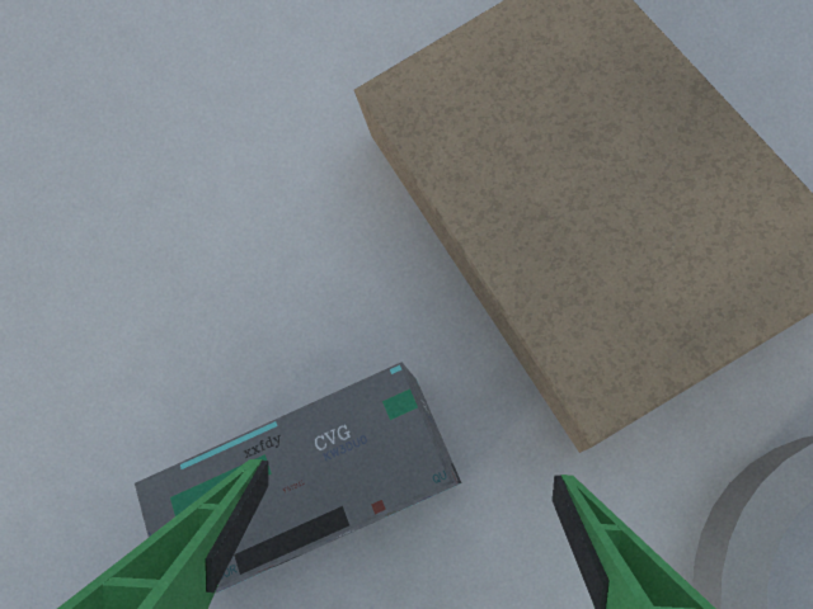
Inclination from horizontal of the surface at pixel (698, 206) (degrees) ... 0 degrees
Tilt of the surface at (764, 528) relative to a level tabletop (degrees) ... 0 degrees
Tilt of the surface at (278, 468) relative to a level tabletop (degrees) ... 0 degrees
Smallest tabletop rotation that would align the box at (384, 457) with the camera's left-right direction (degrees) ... 23 degrees
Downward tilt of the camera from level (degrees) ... 71 degrees
